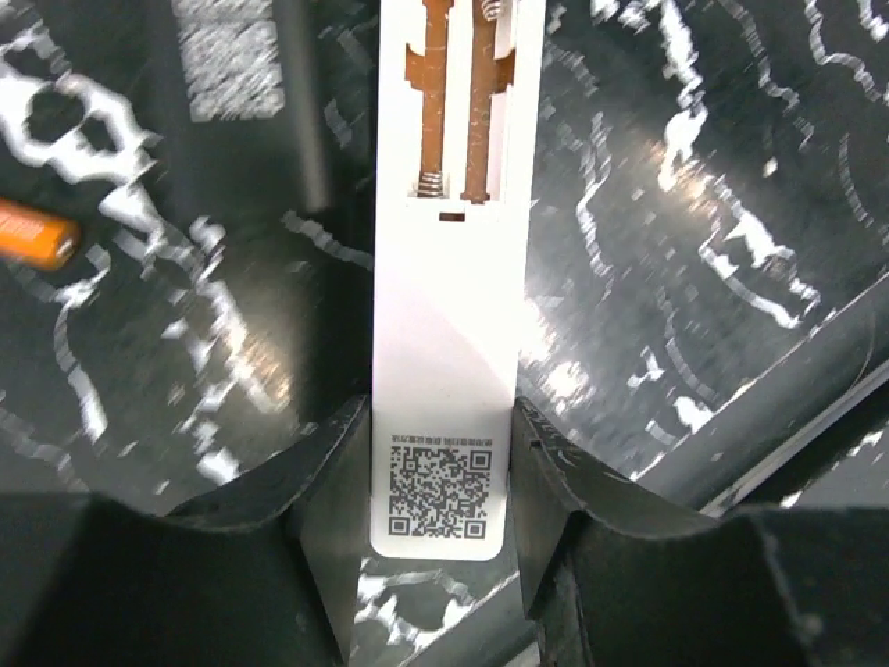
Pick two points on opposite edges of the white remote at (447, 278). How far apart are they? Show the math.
Actual size ≈ 3.4 cm
Opposite edges: (373, 276), (522, 281)
Size in the image = √((522 − 373)² + (281 − 276)²) = 149 px
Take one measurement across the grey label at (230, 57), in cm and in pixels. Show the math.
Actual size ≈ 2.1 cm
Opposite edges: (182, 63), (278, 53)
Size in the image = √((278 − 182)² + (63 − 53)²) = 97 px
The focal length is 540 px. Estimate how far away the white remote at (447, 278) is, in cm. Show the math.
Depth = focal length × actual size / size in the image = 540 × 3.4 / 149 = 12.3 cm
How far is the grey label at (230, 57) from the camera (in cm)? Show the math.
Depth = focal length × actual size / size in the image = 540 × 2.1 / 97 = 11.7 cm
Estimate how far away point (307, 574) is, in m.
0.070
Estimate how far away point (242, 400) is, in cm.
15.0
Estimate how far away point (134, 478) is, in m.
0.150
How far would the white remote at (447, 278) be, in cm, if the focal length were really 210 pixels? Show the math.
Depth = focal length × actual size / size in the image = 210 × 3.4 / 149 = 4.8 cm
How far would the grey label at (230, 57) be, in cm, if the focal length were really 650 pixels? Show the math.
Depth = focal length × actual size / size in the image = 650 × 2.1 / 97 = 14.1 cm
